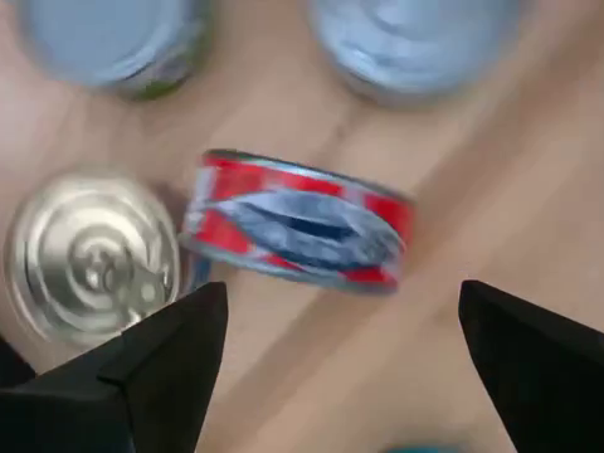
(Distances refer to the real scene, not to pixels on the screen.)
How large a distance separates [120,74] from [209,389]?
0.156 meters

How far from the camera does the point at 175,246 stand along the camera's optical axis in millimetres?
181

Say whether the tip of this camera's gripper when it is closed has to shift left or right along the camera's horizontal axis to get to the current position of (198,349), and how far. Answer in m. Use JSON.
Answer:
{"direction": "left", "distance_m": 0.031}

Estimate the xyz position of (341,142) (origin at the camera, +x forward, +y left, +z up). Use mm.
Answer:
(206, -20, 42)

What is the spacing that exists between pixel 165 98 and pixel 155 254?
0.091 m

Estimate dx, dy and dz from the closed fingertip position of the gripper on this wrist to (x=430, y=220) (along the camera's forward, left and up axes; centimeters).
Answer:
(9.2, -5.4, 2.3)

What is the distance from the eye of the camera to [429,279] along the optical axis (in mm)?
203

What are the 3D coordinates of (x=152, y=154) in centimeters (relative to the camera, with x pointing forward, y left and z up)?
(22.2, 8.2, 4.0)

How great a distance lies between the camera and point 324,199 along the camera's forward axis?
0.403 ft

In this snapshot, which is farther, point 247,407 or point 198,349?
point 247,407

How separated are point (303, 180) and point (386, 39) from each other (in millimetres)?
88

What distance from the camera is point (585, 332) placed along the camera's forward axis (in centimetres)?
7.2

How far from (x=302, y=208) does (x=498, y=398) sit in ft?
0.230

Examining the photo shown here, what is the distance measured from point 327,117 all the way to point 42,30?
0.141 meters

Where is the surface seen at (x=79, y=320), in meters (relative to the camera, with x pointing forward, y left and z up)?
(0.187, 0.103, -0.043)

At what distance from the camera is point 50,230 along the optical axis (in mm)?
186

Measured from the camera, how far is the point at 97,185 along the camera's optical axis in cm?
18.3

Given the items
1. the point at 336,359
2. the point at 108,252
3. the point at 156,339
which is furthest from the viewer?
the point at 336,359

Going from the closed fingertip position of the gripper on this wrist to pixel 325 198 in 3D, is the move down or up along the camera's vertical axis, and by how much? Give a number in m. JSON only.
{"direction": "up", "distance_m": 0.028}

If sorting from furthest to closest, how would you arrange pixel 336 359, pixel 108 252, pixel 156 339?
pixel 336 359 → pixel 108 252 → pixel 156 339

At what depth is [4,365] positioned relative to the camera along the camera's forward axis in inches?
9.13

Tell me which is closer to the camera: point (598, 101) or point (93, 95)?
point (598, 101)

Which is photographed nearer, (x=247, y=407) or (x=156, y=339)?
(x=156, y=339)

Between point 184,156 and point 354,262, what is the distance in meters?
0.131

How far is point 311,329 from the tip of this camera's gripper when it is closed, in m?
0.109

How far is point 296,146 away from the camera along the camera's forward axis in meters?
0.210

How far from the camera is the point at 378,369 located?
0.209 m
